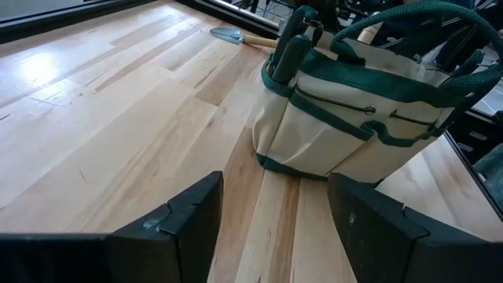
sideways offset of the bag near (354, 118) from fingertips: 8 centimeters to the right
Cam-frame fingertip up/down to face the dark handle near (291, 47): up
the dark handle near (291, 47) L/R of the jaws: right
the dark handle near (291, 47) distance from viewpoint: 21 centimeters
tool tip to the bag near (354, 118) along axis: 13 centimeters
